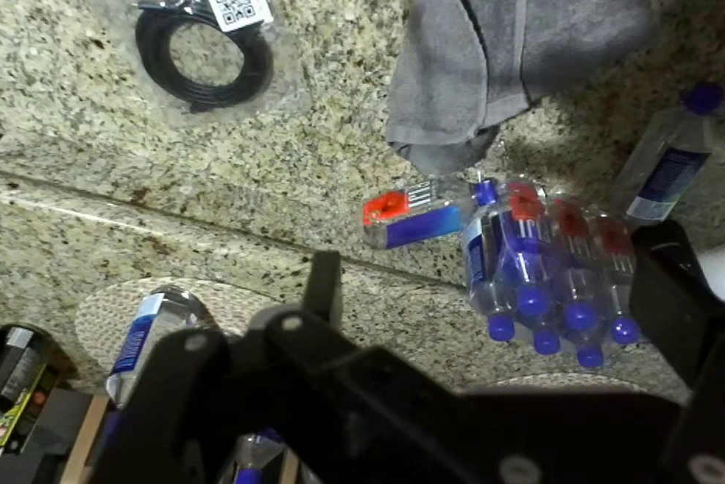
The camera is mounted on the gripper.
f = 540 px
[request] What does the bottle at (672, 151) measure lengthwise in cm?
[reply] 17.6
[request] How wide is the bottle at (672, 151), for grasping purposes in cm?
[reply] 7.2
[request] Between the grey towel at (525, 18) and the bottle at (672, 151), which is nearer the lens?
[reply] grey towel
